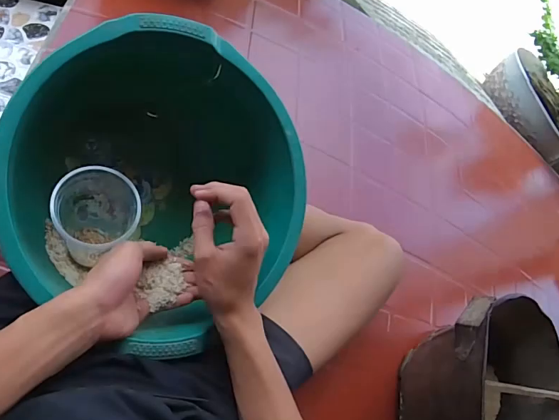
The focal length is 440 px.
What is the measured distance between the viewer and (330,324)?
549mm

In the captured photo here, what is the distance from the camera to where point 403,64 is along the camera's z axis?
1.140 meters

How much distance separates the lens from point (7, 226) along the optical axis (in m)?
0.341

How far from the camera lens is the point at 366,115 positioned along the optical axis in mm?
965

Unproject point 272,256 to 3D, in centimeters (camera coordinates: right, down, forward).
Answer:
(-0.8, 5.4, 51.5)

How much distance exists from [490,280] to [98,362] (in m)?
1.012

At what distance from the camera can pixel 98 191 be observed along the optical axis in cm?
52.3

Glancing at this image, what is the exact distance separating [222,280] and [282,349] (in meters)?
0.150

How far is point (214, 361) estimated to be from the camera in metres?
0.459

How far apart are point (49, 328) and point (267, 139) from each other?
0.326 meters

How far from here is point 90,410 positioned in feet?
1.003

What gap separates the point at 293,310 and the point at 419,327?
375 mm

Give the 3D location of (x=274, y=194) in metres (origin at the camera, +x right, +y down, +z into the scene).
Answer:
(-0.005, -0.018, 0.523)

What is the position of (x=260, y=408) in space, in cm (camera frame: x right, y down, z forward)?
(-1.1, 20.1, 41.9)

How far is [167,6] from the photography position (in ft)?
2.772

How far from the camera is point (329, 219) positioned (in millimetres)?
642
